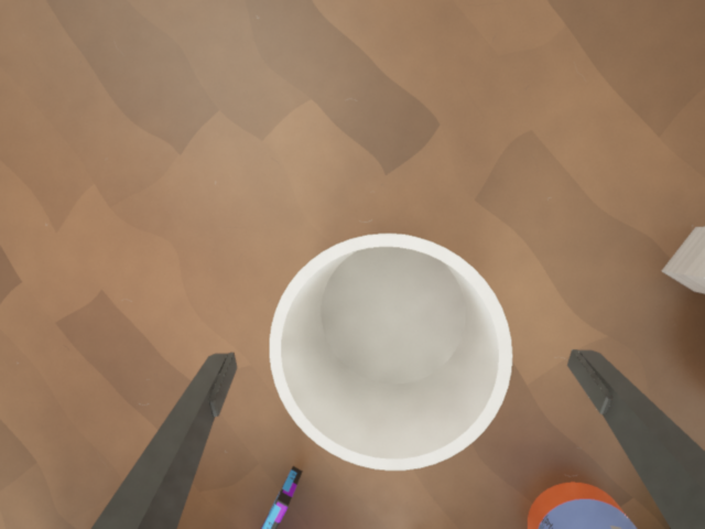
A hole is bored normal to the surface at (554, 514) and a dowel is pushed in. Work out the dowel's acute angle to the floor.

0°

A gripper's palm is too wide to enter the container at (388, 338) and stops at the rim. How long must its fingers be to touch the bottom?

8 cm

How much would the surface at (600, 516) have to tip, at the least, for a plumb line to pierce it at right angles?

90°

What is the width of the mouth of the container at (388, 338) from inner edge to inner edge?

9 cm

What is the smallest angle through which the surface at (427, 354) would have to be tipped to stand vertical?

90°

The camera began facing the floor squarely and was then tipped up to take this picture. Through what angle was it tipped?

9°

